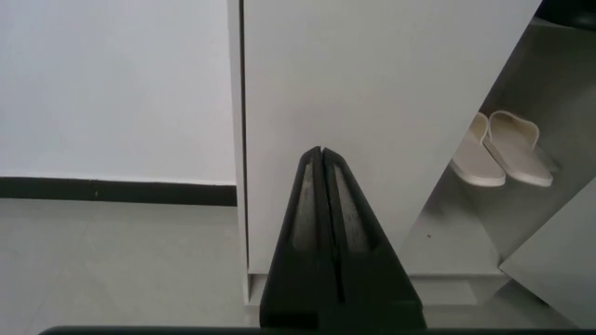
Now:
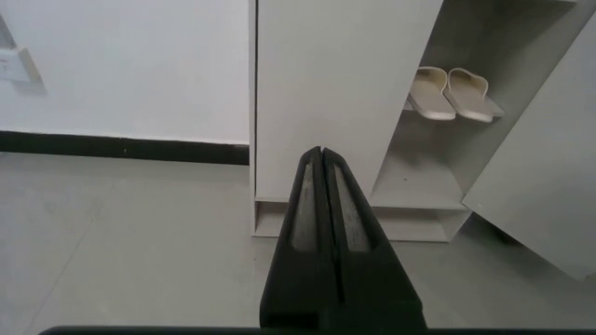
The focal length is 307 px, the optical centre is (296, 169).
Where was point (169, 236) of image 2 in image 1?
[144, 307]
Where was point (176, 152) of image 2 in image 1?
[156, 194]
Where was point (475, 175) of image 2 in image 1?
[517, 237]
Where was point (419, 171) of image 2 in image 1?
[444, 224]
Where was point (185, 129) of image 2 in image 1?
[166, 170]
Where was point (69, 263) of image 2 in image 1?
out of view
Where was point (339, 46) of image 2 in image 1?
[358, 107]
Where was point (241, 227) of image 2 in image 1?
[231, 292]
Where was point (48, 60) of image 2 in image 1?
out of view
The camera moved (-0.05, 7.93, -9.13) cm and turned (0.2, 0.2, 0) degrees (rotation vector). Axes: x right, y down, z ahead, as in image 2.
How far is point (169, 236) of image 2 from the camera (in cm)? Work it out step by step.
In image 1: (144, 307)
Lens distortion: small
With the camera's turn undone = (144, 307) rotated by (-0.2, -0.2, 0) degrees = (142, 309)
Shift in y = 309 - 236 = 73 px
Pixels from centre = 309 - 169 = 140 px
Depth = (focal length * move down - pixels from centre * move ahead) / shift = (307 * 7.93 - 140 * (-9.13)) / 73 = (2434.51 - (-1278.2)) / 73 = 3712.71 / 73 = 50.9 cm
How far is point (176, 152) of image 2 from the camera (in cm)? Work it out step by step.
In image 1: (156, 194)
Lens distortion: small
With the camera's turn undone = (156, 194) rotated by (-0.2, -0.2, 0) degrees = (155, 195)
Shift in y = 195 - 152 = 43 px
Pixels from centre = 195 - 169 = 26 px
Depth = (focal length * move down - pixels from centre * move ahead) / shift = (307 * 7.93 - 26 * (-9.13)) / 43 = (2434.51 - (-237.38)) / 43 = 2671.89 / 43 = 62.1 cm
